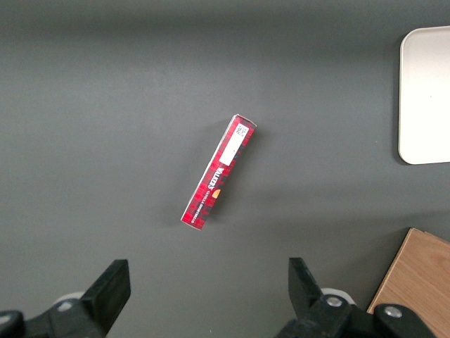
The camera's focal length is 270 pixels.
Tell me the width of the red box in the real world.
Approximately 3.9 centimetres.
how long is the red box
Approximately 21.6 centimetres.
